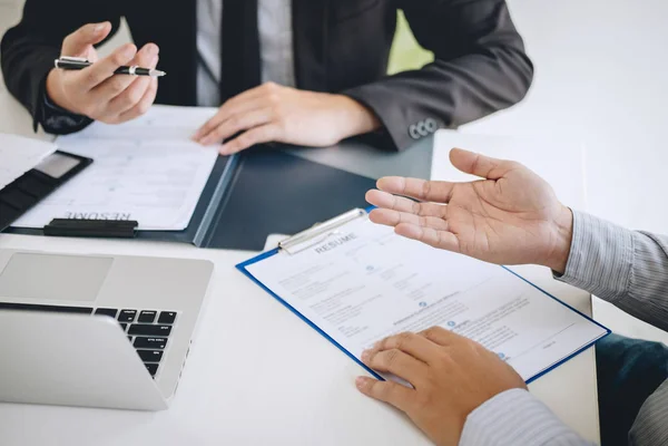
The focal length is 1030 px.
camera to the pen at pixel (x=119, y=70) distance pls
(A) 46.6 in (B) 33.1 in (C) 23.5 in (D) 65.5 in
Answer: A
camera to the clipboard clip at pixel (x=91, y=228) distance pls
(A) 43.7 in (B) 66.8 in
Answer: A
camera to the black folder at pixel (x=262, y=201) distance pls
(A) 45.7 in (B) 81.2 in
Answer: A
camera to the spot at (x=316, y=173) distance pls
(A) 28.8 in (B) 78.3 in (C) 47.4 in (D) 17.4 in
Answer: C
